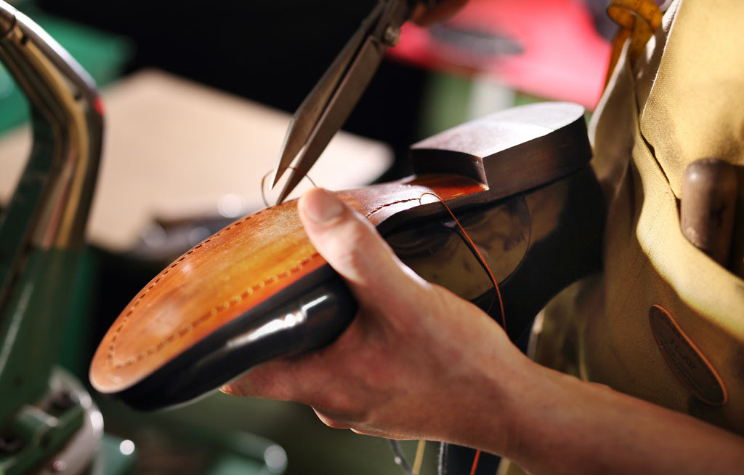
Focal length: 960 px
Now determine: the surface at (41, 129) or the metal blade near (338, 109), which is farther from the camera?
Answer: The surface at (41, 129)
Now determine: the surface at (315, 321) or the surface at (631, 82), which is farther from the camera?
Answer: The surface at (631, 82)
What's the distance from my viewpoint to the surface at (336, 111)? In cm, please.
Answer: 42.8 centimeters
